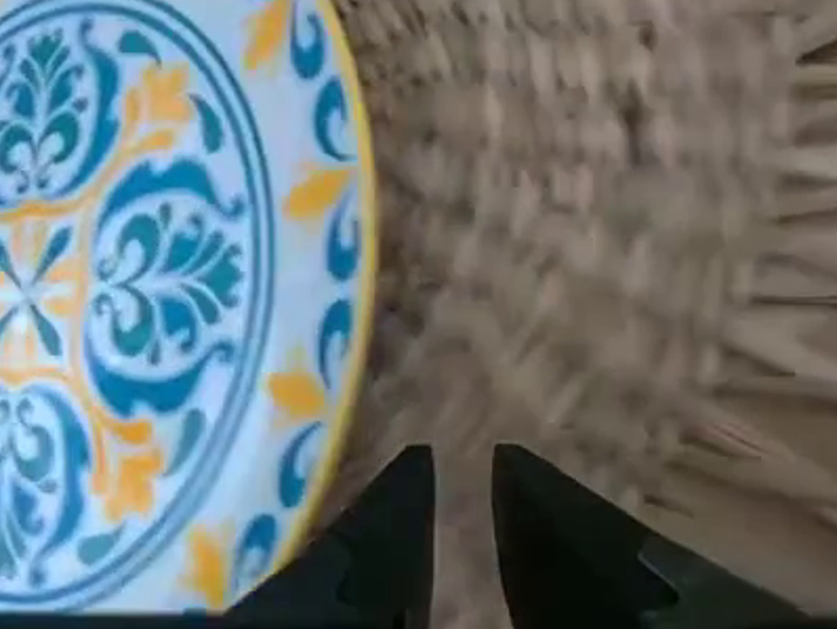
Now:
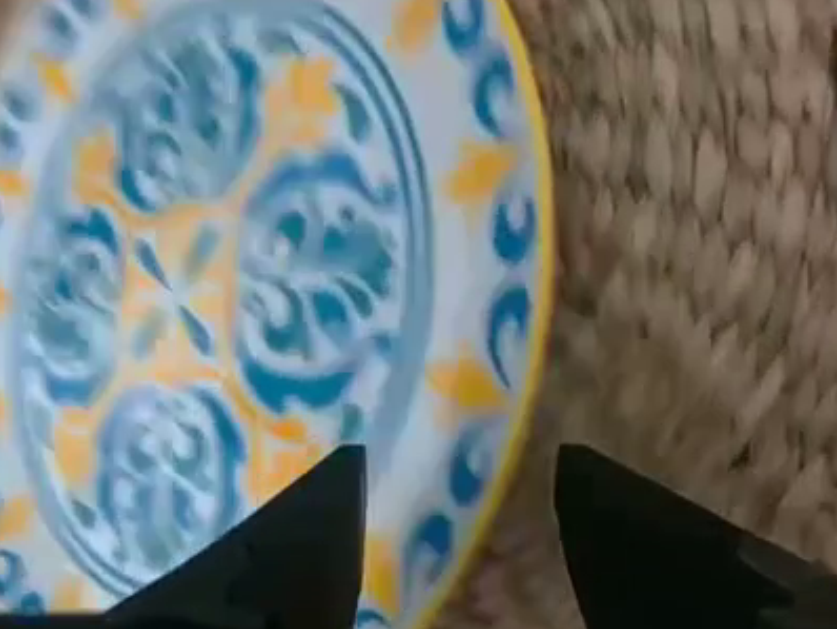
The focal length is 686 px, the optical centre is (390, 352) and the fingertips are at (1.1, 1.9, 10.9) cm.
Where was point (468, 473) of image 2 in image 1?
[294, 475]
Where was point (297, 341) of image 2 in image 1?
[145, 346]
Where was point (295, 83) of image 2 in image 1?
[152, 90]
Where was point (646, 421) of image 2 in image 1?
[463, 429]
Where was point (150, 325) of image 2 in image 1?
out of view
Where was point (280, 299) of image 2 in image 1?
[130, 303]
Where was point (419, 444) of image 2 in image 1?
[253, 450]
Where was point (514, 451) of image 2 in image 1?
[333, 453]
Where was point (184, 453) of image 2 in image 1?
[28, 454]
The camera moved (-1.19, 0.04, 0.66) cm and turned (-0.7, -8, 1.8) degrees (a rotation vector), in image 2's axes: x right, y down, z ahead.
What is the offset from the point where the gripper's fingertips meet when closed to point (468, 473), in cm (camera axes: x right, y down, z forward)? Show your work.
In image 1: (294, 475)
Lens distortion: small
Without the rotation = (294, 475) rotated by (0.7, 8, -1.8) degrees = (394, 467)
Parallax in x = 394 - 468 = -74 px
Pixels from centre = 394 - 390 = 4 px
Depth = (focal length * move right - pixels from centre * move ahead) / parallax = (686 * (-1.19) - 4 * 0.66) / (-74) = (-816.34 - 2.64) / (-74) = -818.98 / (-74) = 11.1 cm
Right of the camera = (x - centre x) * depth / focal length = (468 - 390) * 11.1 / 686 = 1.3 cm
Down from the camera = (y - centre y) * depth / focal length = (473 - 352) * 11.1 / 686 = 2.0 cm
Offset = (right, down, depth) - fingertips = (1.3, 2.0, 11.1) - (1.1, 1.9, 10.9) = (0.2, 0.1, 0.2) cm
Is that point where the fingertips would close? yes
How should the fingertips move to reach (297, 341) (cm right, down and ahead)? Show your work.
In image 1: (145, 346)
Lens distortion: small
Without the rotation = (145, 346) rotated by (0.7, 8, -1.8) degrees = (248, 344)
Parallax in x = 248 - 297 = -49 px
Pixels from centre = 248 - 390 = -142 px
Depth = (focal length * move right - pixels from centre * move ahead) / parallax = (686 * (-1.19) - (-142) * 0.66) / (-49) = (-816.34 - (-93.72)) / (-49) = -722.62 / (-49) = 14.7 cm
Right of the camera = (x - centre x) * depth / focal length = (297 - 390) * 14.7 / 686 = -2.0 cm
Down from the camera = (y - centre y) * depth / focal length = (341 - 352) * 14.7 / 686 = -0.2 cm
Offset = (right, down, depth) - fingertips = (-2.0, -0.2, 14.7) - (1.1, 1.9, 10.9) = (-3.1, -2.1, 3.8) cm
Is that point where the fingertips would close? no
